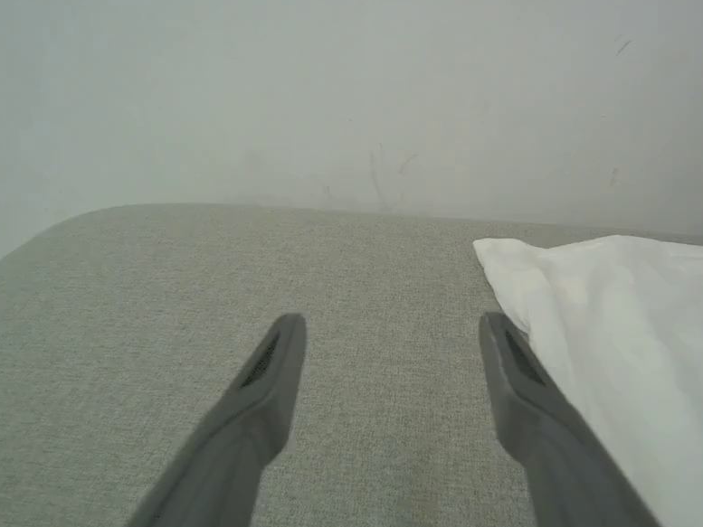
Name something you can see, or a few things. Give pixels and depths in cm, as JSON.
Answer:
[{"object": "pale wall", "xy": [375, 65], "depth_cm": 43.8}]

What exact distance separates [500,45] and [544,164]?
13.3cm

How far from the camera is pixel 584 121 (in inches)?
16.63

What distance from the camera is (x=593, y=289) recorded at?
0.252 metres

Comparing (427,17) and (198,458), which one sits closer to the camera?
(198,458)

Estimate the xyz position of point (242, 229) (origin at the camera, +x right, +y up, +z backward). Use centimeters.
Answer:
(-8.7, 2.7, -37.1)

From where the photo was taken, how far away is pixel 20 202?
654 mm

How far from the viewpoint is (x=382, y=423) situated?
0.196 meters

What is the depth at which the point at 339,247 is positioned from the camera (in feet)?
1.094

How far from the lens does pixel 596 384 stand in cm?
19.7

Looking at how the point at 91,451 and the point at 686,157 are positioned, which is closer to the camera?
the point at 91,451

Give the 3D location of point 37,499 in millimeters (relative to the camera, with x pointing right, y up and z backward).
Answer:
(-125, -94, -188)

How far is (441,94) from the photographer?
440 mm

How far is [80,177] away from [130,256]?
336mm

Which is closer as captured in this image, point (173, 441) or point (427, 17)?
point (173, 441)

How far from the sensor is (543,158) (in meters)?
0.455

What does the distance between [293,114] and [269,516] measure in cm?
41.2

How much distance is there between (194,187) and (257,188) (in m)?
0.084
